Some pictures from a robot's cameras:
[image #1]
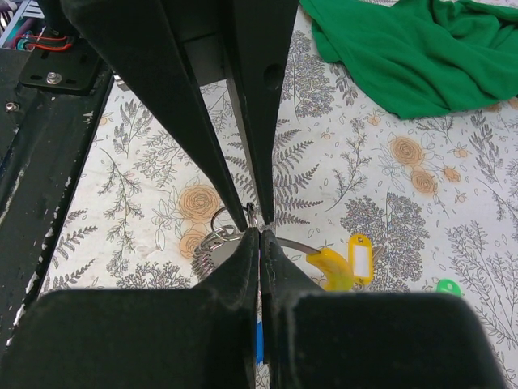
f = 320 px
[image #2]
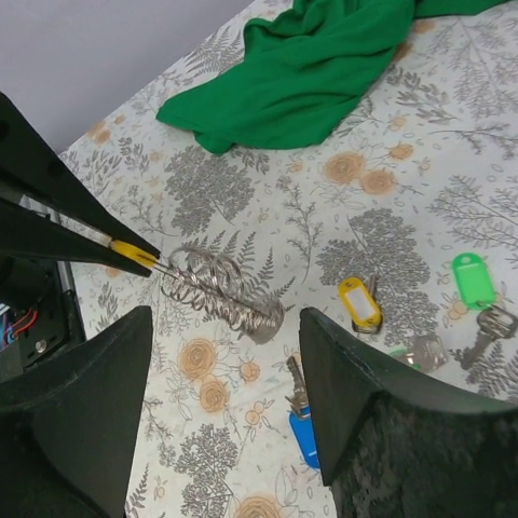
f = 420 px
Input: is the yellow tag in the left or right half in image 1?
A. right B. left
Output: A
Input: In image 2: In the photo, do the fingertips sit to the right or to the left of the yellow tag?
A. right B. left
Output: A
